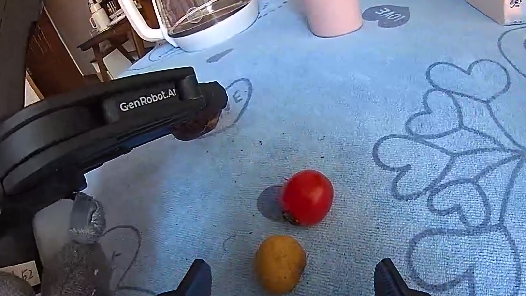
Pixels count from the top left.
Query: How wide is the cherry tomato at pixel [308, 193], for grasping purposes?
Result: 1.1 in
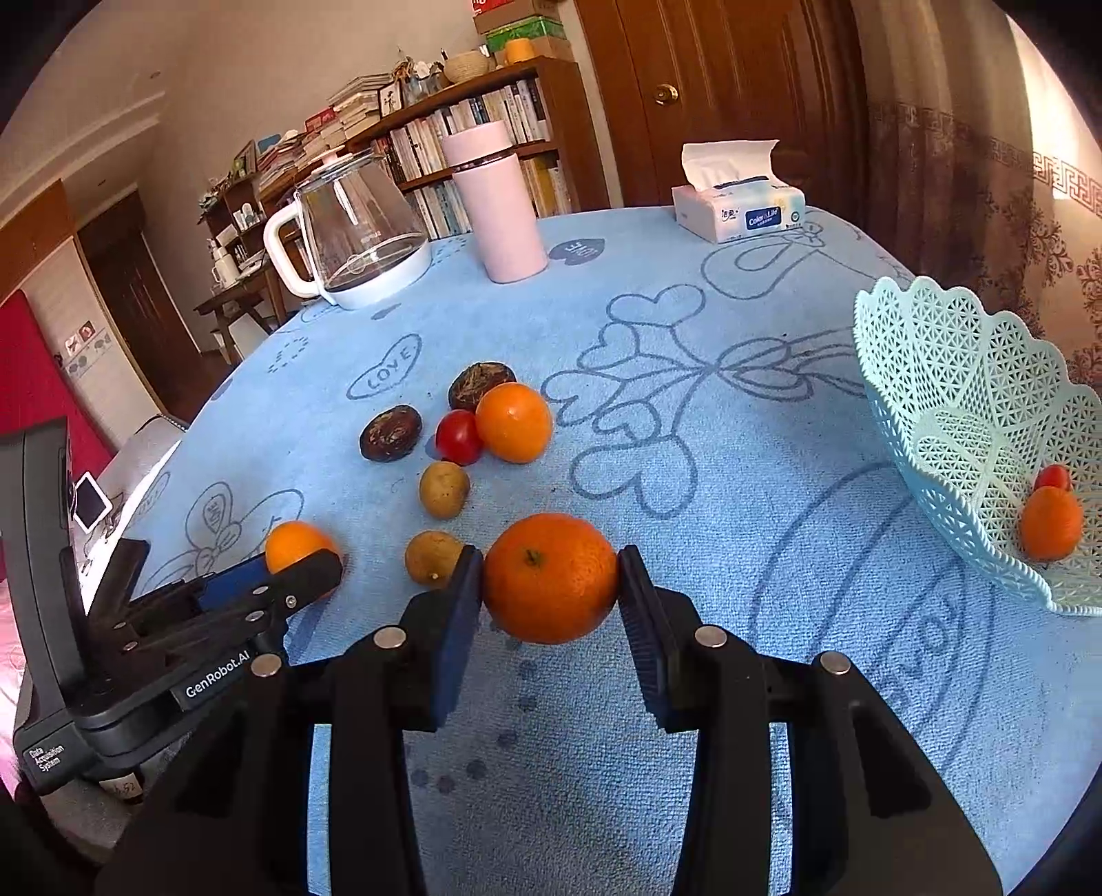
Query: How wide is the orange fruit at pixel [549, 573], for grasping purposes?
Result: 1.4 in
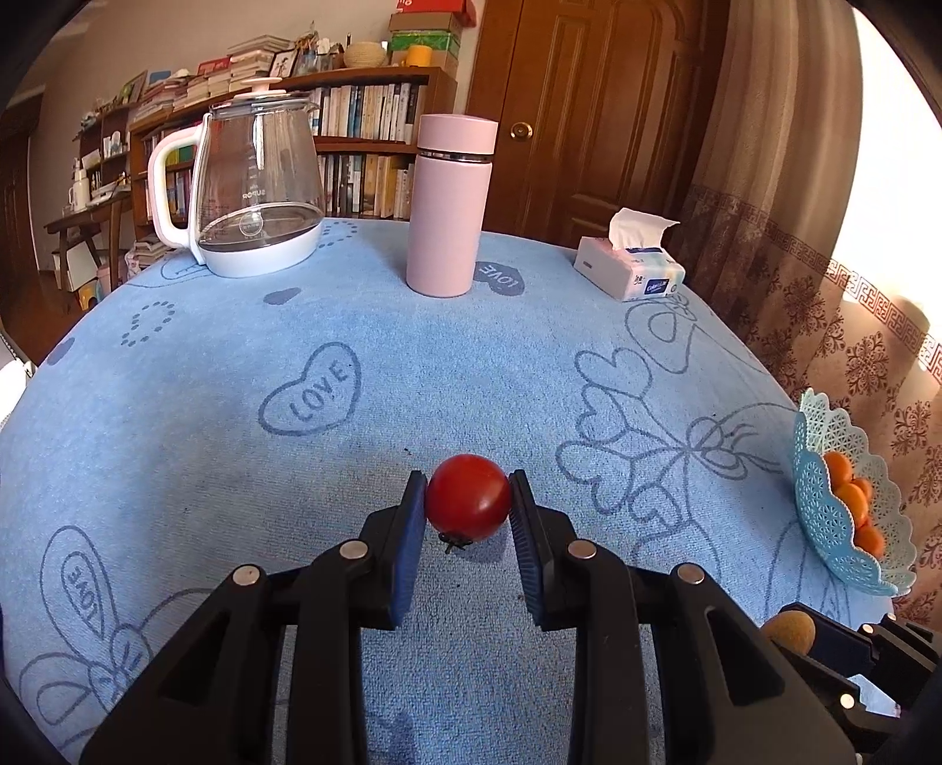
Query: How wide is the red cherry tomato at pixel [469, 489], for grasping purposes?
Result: 1.1 in
